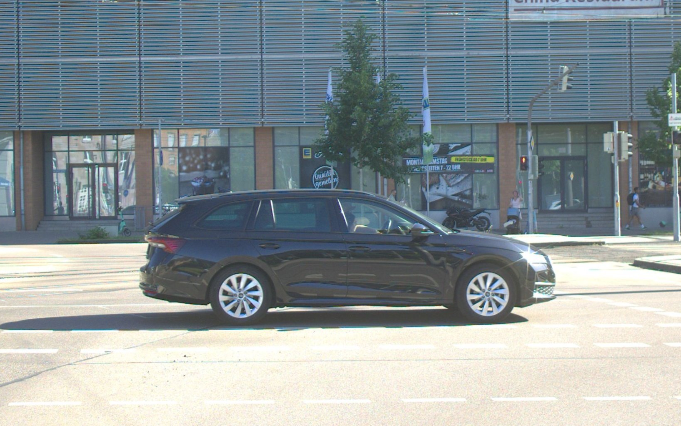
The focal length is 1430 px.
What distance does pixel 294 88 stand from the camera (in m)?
62.5

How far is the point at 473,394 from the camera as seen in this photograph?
10.8 metres

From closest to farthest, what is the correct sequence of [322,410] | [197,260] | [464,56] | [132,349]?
1. [322,410]
2. [132,349]
3. [197,260]
4. [464,56]

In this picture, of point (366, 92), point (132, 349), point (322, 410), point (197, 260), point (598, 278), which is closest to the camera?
point (322, 410)

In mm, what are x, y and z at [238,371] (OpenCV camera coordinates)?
(-845, 1307, 11814)

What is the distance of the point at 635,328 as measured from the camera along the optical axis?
50.4 ft

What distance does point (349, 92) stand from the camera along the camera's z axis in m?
53.9

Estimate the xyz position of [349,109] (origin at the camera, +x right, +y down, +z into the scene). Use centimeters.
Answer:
(33, -385, 5393)

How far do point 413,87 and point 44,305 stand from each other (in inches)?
1792

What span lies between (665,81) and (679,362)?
51.3 meters

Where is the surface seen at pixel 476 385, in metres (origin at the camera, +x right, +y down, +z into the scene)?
(1.07, 1.35, 11.22)

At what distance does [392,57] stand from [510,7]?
5.54 m

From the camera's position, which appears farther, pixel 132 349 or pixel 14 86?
pixel 14 86

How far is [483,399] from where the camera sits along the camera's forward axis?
1061cm

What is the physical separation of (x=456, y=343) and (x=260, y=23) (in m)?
49.8

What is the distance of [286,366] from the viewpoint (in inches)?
481

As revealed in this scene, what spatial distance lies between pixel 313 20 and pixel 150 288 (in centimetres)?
4818

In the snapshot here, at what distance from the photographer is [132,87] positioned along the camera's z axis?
62808 mm

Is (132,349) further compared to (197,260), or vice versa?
(197,260)

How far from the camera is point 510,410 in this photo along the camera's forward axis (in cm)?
996

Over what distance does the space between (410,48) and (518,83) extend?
16.2ft

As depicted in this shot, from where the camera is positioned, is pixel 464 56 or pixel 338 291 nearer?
pixel 338 291

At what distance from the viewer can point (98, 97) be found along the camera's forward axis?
206 ft
